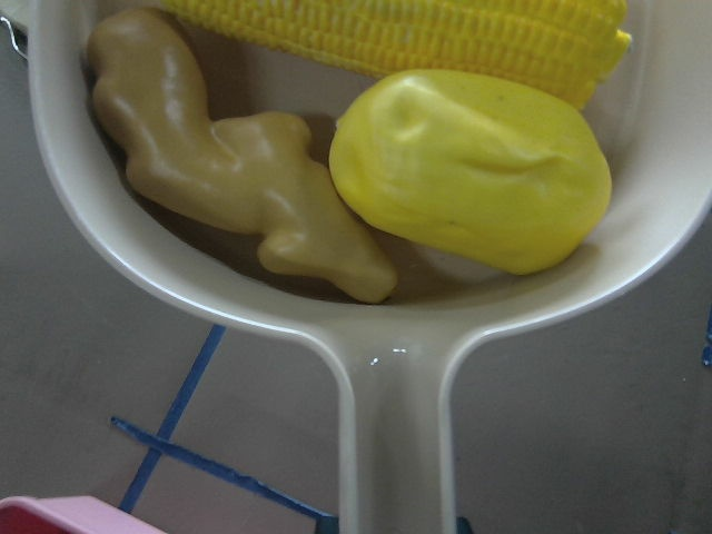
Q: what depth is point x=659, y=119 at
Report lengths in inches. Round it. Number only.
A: 7
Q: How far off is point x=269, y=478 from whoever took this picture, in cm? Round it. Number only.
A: 38
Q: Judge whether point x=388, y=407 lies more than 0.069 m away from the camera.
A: Yes
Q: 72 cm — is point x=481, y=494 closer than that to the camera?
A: Yes
